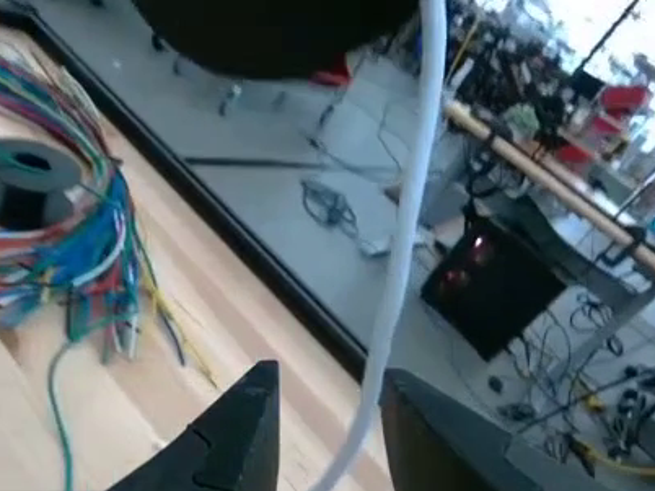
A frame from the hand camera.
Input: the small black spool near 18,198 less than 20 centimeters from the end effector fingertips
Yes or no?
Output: no
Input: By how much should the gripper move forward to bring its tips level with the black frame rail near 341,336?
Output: 11.7 inches or so.
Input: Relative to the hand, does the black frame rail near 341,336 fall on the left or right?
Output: Right for the black frame rail near 341,336.
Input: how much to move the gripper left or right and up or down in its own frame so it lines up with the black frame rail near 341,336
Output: You'd move 1.4 inches to the right and 5.0 inches down.
